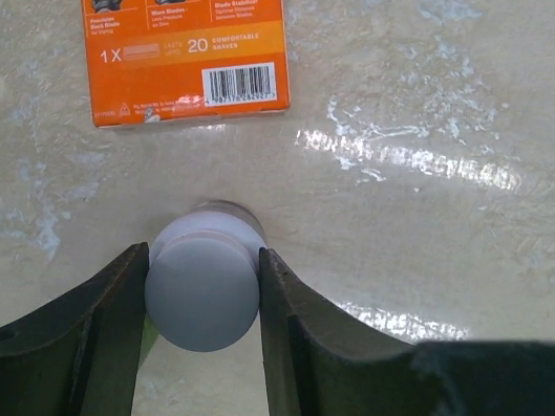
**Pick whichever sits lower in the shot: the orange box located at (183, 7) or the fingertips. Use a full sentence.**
The fingertips are lower in the shot.

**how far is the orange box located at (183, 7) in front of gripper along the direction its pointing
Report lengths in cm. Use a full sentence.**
The along-axis distance from the fingertips to the orange box located at (183, 7) works out to 11.7 centimeters.

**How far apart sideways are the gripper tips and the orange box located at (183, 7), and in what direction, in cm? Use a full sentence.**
The left/right displacement of the orange box located at (183, 7) relative to the tool tip is 1.2 centimeters to the left.

